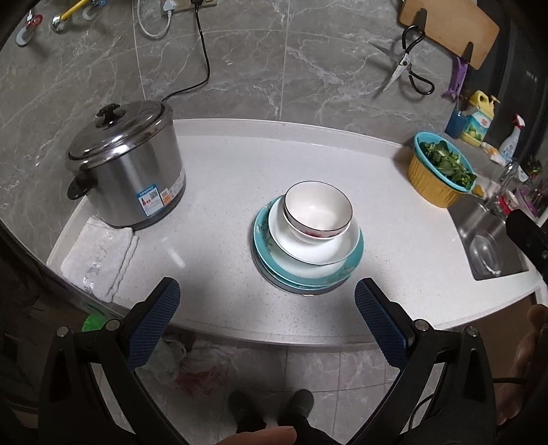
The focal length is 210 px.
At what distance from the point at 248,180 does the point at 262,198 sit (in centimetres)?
6.9

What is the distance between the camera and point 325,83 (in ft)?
1.602

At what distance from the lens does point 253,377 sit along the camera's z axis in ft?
3.031

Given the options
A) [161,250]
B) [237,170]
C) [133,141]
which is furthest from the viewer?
[237,170]

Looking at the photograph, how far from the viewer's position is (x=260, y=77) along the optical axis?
496mm

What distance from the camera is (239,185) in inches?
20.04

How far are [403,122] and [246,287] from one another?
2.193 feet

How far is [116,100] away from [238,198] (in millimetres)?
479

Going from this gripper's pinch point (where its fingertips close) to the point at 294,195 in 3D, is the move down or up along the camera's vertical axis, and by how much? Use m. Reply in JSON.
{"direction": "up", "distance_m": 0.083}

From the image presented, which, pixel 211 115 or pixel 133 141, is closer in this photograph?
pixel 133 141

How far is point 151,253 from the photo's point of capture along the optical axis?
1.268 ft

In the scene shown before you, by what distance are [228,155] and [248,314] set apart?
44.0 cm

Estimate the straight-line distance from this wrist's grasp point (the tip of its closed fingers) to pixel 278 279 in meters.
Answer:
0.222

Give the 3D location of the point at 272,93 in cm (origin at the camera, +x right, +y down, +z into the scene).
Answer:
(0.8, -37.6, 53.3)

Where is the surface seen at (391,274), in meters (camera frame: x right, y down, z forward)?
(0.245, 0.101, 0.372)

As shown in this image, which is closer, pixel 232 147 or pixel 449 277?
pixel 449 277

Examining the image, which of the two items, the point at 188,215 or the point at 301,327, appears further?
the point at 188,215

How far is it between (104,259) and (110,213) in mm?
99

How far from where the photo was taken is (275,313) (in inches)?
12.97

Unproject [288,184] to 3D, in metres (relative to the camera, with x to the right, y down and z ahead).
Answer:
(0.047, -0.097, 0.516)

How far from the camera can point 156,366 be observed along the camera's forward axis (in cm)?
73.8

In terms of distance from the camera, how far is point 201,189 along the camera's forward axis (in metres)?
0.497

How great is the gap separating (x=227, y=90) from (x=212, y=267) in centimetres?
49.7

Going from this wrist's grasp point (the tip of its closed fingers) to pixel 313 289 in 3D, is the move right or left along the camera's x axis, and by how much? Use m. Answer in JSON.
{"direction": "right", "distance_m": 0.073}

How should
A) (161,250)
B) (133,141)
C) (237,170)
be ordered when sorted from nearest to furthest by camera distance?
(133,141)
(161,250)
(237,170)

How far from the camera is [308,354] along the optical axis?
1.006 m

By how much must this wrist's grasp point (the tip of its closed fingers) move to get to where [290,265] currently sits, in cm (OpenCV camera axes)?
(3.5, 3.2, 21.2)
